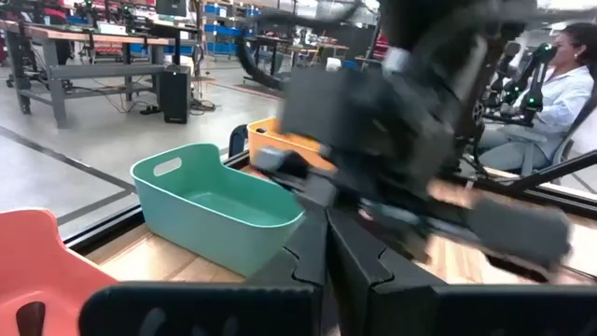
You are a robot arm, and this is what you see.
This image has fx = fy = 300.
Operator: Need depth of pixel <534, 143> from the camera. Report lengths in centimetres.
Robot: 172 cm
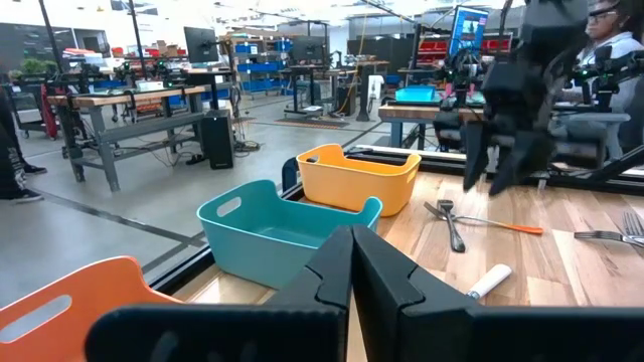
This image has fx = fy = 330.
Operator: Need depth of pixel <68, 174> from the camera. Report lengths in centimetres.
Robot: 357 cm
